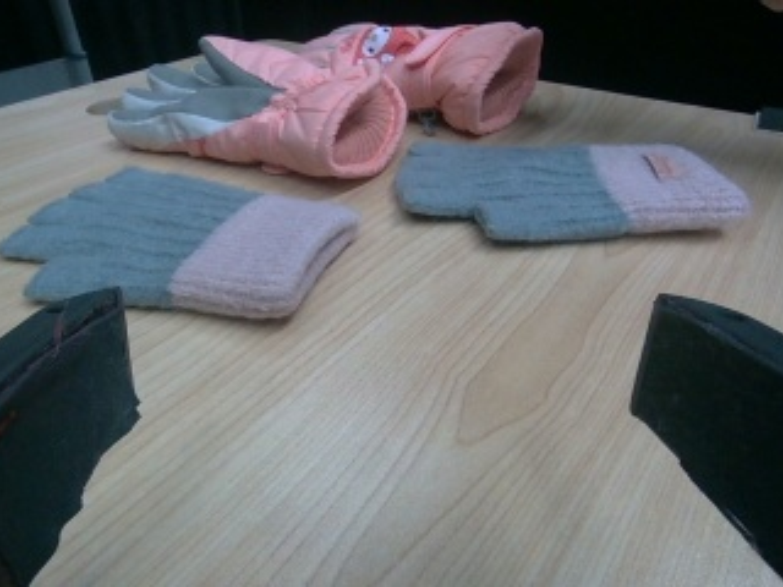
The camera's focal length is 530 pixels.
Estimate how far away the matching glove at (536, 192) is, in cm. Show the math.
Physical span: about 15.3 cm
Endpoints: (397, 191), (742, 194)
Span in pixels = sqrt((742 - 397)^2 + (194 - 191)^2) = 345 px
Depth = focal length * physical span / span in pixels = 530 * 15.3 / 345 = 23.5 cm
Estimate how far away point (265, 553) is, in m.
0.130
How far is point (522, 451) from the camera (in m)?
0.152
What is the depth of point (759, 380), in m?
0.067
